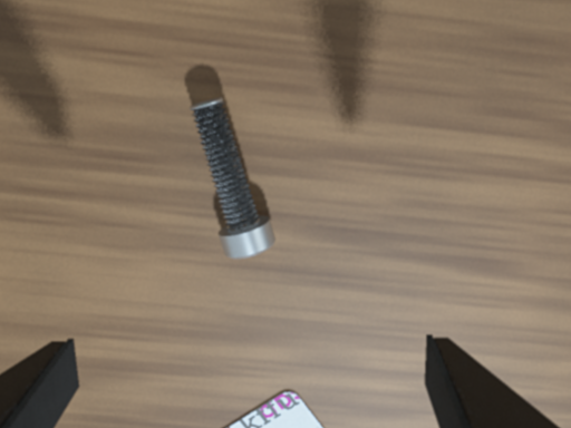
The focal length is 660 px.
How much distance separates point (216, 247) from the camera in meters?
0.16

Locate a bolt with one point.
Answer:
(231,185)

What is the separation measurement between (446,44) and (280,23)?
3.8 centimetres

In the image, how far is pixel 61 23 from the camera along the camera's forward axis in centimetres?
14.7

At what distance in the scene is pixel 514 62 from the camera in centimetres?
15.1

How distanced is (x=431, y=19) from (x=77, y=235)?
9.7 centimetres

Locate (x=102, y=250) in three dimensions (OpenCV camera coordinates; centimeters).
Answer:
(-4.4, 0.9, 16.1)

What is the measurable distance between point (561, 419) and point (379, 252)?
0.228ft

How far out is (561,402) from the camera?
0.17 meters

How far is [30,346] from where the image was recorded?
6.60 inches

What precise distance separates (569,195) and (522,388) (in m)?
0.05

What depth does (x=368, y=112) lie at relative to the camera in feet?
0.50

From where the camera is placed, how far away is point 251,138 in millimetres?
155

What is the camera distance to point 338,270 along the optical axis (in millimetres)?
164

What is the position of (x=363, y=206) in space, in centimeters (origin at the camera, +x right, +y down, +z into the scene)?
(1.9, -0.2, 15.9)
